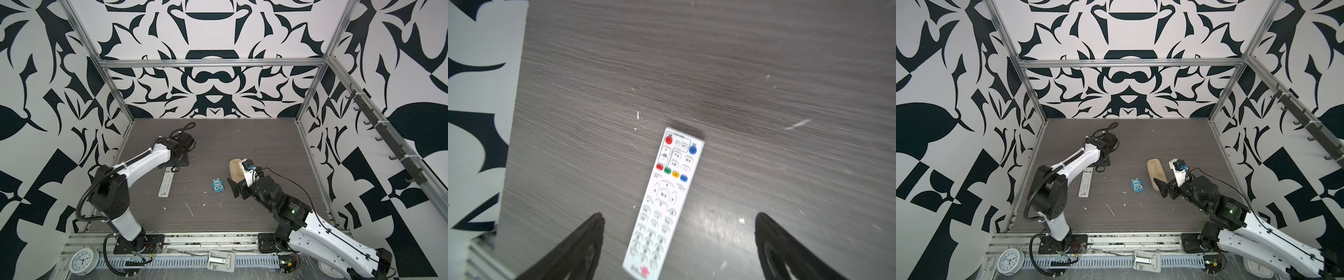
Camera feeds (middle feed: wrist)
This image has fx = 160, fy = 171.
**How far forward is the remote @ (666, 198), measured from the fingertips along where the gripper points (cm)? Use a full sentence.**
Along the tool axis, the remote @ (666, 198) sits beyond the tool tip by 7.3 cm.

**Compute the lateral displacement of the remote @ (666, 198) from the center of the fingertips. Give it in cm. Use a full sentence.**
The side offset from the fingertips to the remote @ (666, 198) works out to 1.1 cm to the left.

